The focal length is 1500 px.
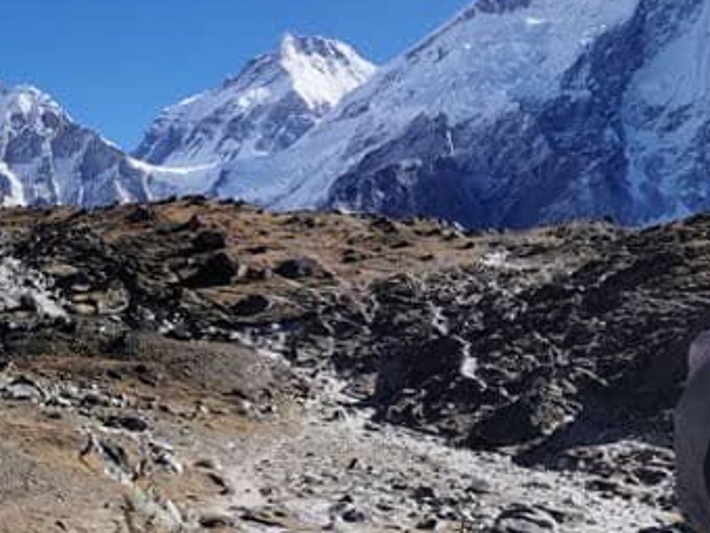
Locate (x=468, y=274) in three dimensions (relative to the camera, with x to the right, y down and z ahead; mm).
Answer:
(3329, 262, 46082)

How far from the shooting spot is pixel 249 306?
41.8 meters

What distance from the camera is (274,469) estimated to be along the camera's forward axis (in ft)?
81.2

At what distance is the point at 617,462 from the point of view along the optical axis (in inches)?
1060

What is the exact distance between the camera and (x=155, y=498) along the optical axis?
1986 centimetres

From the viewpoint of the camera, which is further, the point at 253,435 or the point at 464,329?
the point at 464,329

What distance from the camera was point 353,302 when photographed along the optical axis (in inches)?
1661

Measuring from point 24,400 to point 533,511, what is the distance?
27.9ft

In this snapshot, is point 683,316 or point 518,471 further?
point 683,316

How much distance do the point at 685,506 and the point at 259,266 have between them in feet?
137

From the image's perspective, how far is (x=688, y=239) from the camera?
148 ft

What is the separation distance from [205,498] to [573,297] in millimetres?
20451

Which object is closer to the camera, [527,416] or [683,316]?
[527,416]

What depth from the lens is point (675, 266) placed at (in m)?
40.5

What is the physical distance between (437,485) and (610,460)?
13.3ft

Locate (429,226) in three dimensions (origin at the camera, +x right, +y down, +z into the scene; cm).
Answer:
(274, -155, 5927)

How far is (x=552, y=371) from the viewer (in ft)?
108

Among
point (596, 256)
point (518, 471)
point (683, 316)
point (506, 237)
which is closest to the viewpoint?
point (518, 471)

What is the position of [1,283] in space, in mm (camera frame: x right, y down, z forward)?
(-9829, 469, 40561)

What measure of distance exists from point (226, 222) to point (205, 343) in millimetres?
23510

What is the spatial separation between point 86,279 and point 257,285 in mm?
5104

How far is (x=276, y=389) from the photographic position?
105ft

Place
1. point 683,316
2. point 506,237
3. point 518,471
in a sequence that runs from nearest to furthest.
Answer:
point 518,471, point 683,316, point 506,237
